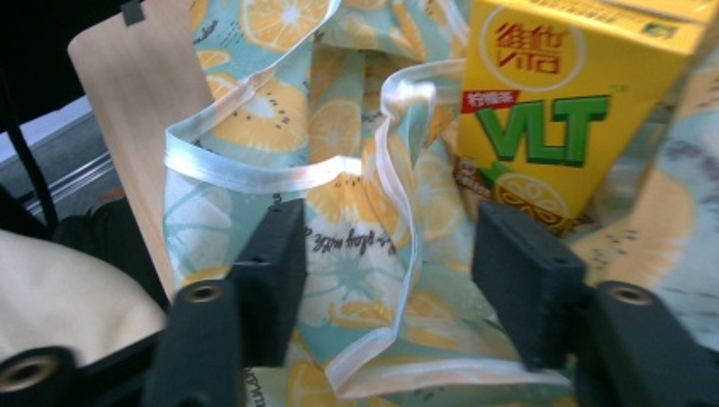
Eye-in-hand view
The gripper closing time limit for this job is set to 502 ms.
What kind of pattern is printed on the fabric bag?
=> The bag is printed with orange and yellow citrus slices on a pale blue-green background.
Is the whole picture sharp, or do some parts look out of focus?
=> Some parts are blurry, like the gripper up close
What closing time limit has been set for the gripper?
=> 502 ms
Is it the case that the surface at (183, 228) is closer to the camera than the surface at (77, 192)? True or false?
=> True
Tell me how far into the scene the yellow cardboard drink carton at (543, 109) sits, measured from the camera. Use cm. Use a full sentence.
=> Relative to the camera, the yellow cardboard drink carton at (543, 109) sits at a depth of 13.6 cm.
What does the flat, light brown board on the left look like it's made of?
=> Wood or a wood-like material
